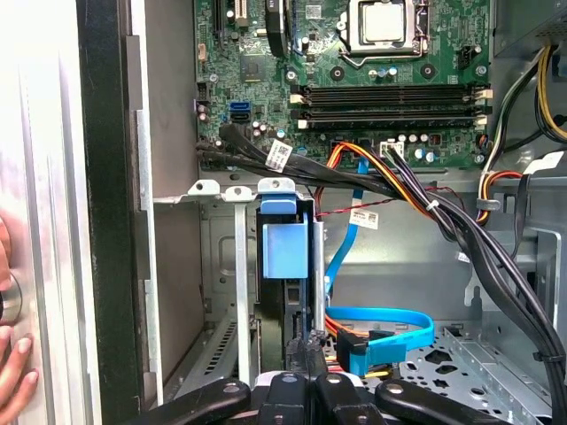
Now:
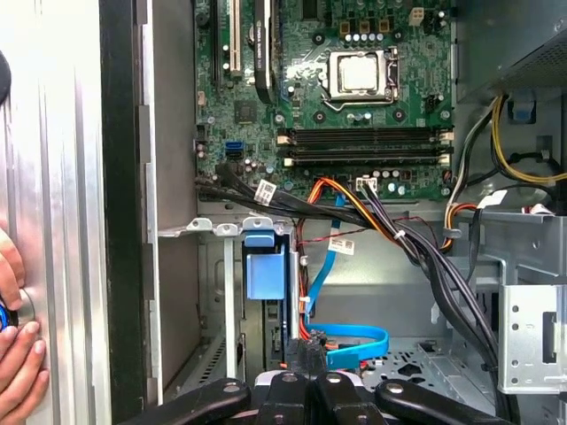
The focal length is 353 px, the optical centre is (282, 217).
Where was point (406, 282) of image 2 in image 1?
[431, 260]
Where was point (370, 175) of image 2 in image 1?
[396, 139]
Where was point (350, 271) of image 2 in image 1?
[369, 248]
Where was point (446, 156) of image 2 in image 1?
[484, 116]
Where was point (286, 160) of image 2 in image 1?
[300, 122]
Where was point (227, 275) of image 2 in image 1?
[238, 250]
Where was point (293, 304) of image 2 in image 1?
[317, 284]
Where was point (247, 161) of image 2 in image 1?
[255, 124]
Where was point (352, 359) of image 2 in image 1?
[397, 351]
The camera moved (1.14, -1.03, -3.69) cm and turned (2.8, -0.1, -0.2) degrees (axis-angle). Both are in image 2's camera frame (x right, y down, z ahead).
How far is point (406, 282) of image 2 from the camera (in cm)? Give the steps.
Match in image 1: (431, 260)
Lens distortion: small
With the camera's turn undone = (431, 260) rotated by (-2.8, 0.1, 0.2) degrees = (433, 278)
Disparity in x = 433 - 406 = 27 px
Pixels from centre = 433 - 282 = 151 px
Depth = (focal length * move right - pixels from centre * move ahead) / disparity = (353 * 1.14 - 151 * (-3.69)) / 27 = (402.42 - (-557.19)) / 27 = 959.61 / 27 = 35.5 cm
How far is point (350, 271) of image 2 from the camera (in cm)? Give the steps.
Match in image 1: (369, 248)
Lens distortion: small
With the camera's turn undone = (369, 248) rotated by (-2.8, 0.1, 0.2) degrees = (370, 266)
Disparity in x = 370 - 350 = 20 px
Pixels from centre = 370 - 282 = 88 px
Depth = (focal length * move right - pixels from centre * move ahead) / disparity = (353 * 1.14 - 88 * (-3.69)) / 20 = (402.42 - (-324.72)) / 20 = 727.14 / 20 = 36.4 cm
